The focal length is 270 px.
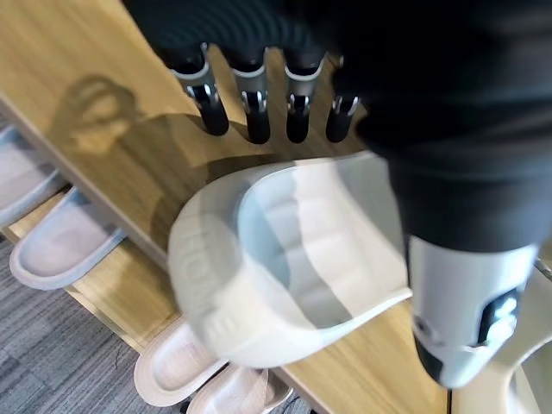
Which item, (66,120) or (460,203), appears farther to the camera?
(66,120)

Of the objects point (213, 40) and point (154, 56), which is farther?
point (154, 56)

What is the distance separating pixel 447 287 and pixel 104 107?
194 mm

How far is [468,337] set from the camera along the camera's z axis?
7.6 centimetres

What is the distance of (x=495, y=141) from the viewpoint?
4.8 centimetres

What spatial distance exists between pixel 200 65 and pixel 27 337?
673 millimetres

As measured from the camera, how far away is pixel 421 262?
2.86 inches

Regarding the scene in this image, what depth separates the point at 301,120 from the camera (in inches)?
6.19

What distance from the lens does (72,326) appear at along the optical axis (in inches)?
21.89

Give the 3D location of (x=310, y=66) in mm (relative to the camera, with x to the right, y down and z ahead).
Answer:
(13, -69, 119)

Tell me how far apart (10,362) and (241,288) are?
26.19 inches

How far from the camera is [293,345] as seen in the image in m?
0.119

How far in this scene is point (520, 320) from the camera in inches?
7.61

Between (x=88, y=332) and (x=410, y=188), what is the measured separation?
2.324 ft

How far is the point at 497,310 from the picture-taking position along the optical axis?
6.9cm

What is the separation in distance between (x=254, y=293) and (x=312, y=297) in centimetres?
3.1

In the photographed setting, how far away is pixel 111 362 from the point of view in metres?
0.575

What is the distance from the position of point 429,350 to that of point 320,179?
0.329 ft

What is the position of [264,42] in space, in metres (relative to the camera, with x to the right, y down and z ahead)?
(-0.004, -0.049, 0.073)

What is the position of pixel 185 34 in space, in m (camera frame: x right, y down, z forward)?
(-0.027, -0.053, 0.075)

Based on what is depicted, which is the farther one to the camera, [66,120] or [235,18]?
[66,120]

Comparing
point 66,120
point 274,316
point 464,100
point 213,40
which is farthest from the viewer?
point 66,120

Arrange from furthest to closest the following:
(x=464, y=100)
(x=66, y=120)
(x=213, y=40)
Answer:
(x=66, y=120) → (x=213, y=40) → (x=464, y=100)
